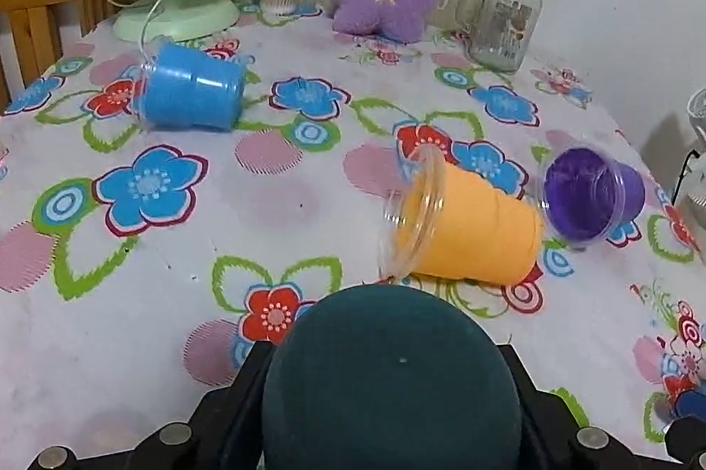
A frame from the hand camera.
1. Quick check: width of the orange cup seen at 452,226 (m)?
0.060 m
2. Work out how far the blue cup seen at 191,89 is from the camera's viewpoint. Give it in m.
0.292 m
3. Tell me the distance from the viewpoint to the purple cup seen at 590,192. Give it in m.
0.327 m
